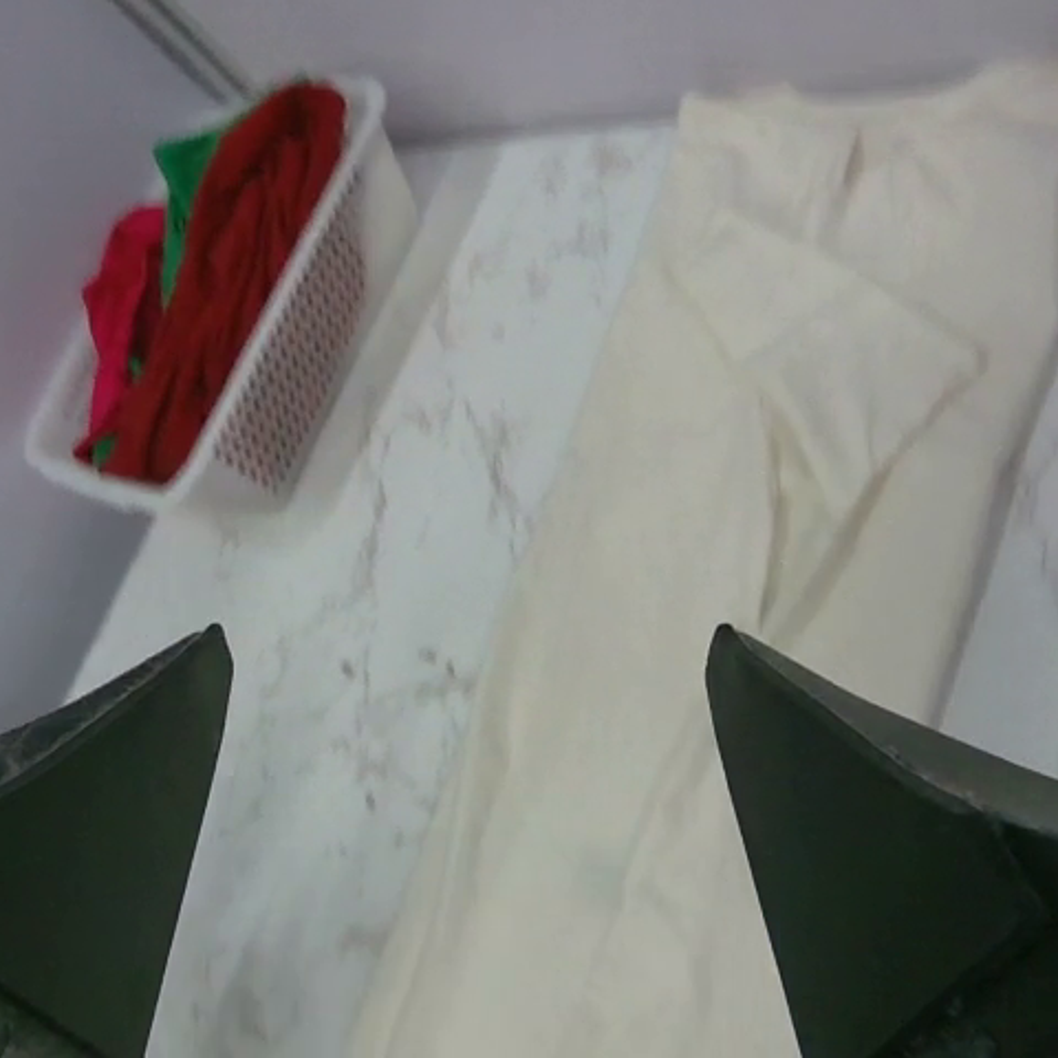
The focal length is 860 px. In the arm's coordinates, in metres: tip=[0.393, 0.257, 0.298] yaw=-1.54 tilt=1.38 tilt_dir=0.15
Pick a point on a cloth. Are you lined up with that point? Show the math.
Cloth: pixel (821, 375)
Spot straight below the gripper: (831, 843)
Error right in the image ≈ 0.039 m
Error up in the image ≈ 0.227 m
Image right, in the arm's axes = (cos(yaw), sin(yaw)) = (cos(-1.54), sin(-1.54)) = (0.031, -1.000)
Image up, in the arm's axes = (-sin(yaw), cos(yaw)) = (1.000, 0.031)
Move = error right · image right + error up · image up = 0.039 · (0.031, -1.000) + 0.227 · (1.000, 0.031) = (0.228, -0.032) m
New position = tip + move = (0.393, 0.257) + (0.228, -0.032) = (0.621, 0.225) m
Length of the move = √(0.228² + (-0.032)²) = 0.230 m
Lined up (within 0.02 m)? 0.230 ≥ 0.02, so no
